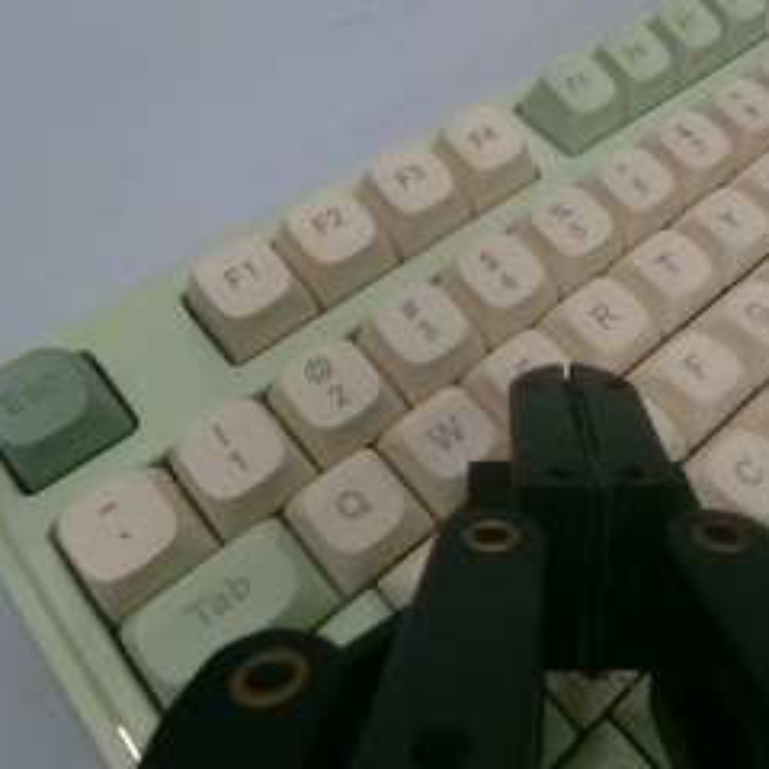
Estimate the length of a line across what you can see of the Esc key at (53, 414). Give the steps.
True span ≈ 1.9 cm
Edge pixels: (18, 359), (83, 462)
Span in the image = √((83 - 18)² + (462 - 359)²) = 122 px
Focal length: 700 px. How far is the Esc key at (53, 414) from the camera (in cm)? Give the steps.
Distance = focal length · true span / span in the image = 700 · 1.9 / 122 = 10.9 cm
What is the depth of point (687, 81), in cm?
17.1
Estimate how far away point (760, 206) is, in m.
0.152
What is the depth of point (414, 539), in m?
0.112
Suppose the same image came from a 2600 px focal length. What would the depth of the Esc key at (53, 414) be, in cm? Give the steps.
Distance = focal length · true span / span in the image = 2600 · 1.9 / 122 = 40.5 cm
